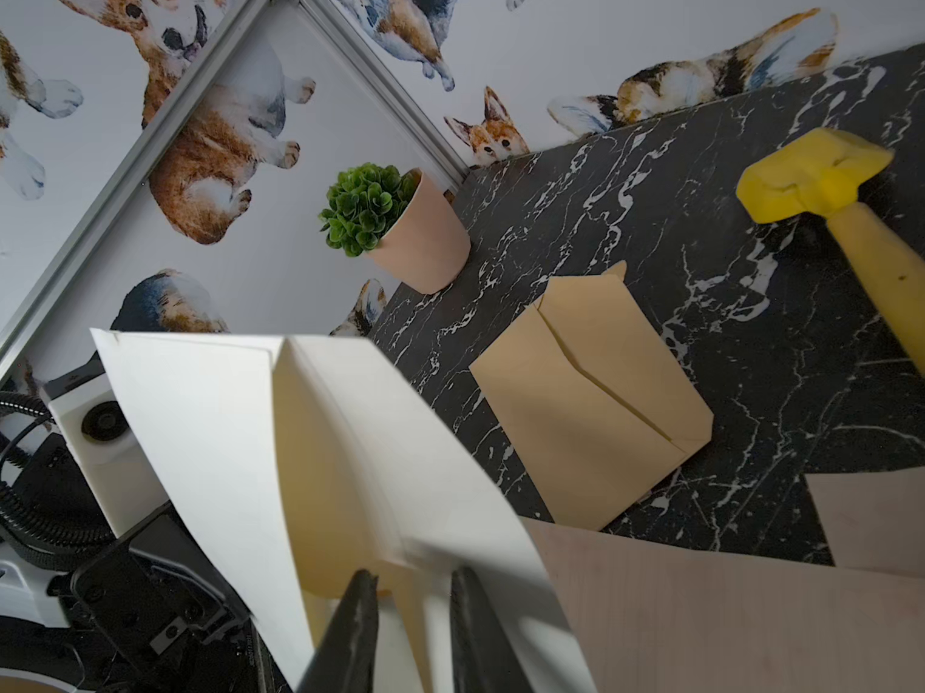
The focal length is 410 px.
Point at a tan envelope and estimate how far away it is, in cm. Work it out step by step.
Pixel: (604, 415)
Opposite edges: (511, 441), (668, 349)
Size in pixels = √((668 − 511)² + (441 − 349)²) = 182 px
Physical size ≈ 14.3 cm
Depth = focal length × physical size / size in pixels = 410 × 14.3 / 182 = 32.2 cm
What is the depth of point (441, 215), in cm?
55.1
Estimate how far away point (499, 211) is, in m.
0.600
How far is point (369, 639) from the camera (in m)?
0.080
